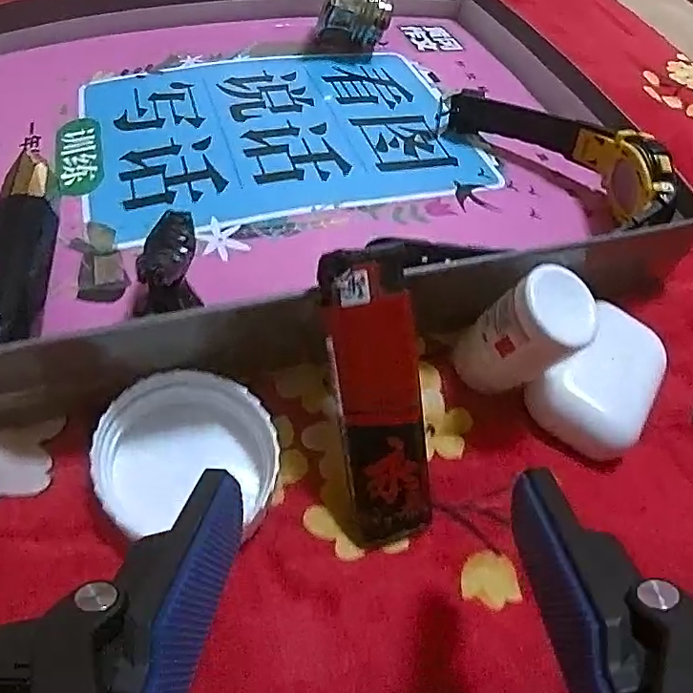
Suppose a lens blur is added that grows stronger with distance from the camera. Which of the white cap seen at <181, 450> or the metal fitting would be more blurred? Answer: The metal fitting.
In a horizontally flipped copy of this photo, is the white cap seen at <181, 450> to the right or left of the yellow-and-black watch? Answer: Right.
If the yellow-and-black watch is struck on the side facing away from the metal fitting, which way does it get knocked from the camera's view, left or right? Answer: Left.
Sorting items by how far they are from the camera, closest first, does the white cap seen at <181, 450> come after the metal fitting? Answer: No.
When a scanner sweeps this picture from top to bottom, does it reach the metal fitting earlier than the white cap seen at <181, 450>? Answer: Yes.
To guide a person at the camera from the white cap seen at <181, 450> to the metal fitting, do I say go right or left? Answer: Right.
